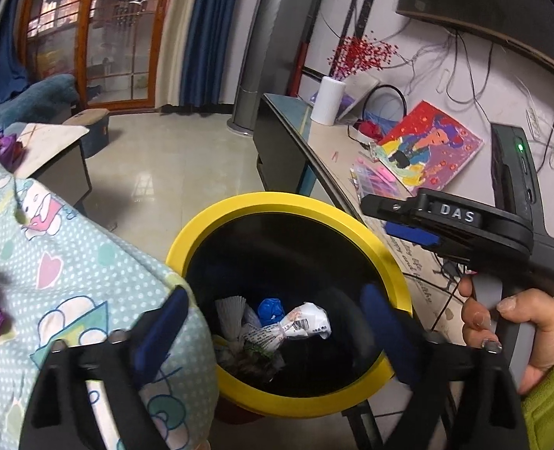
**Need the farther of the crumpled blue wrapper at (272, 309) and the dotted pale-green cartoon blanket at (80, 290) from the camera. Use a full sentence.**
Of the crumpled blue wrapper at (272, 309) and the dotted pale-green cartoon blanket at (80, 290), the one with the larger depth is the crumpled blue wrapper.

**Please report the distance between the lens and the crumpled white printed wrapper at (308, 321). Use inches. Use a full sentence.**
Measured from the camera, the crumpled white printed wrapper at (308, 321) is 13.8 inches away.

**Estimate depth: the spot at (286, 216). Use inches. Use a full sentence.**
From the lens, the spot at (286, 216) is about 12.9 inches away.

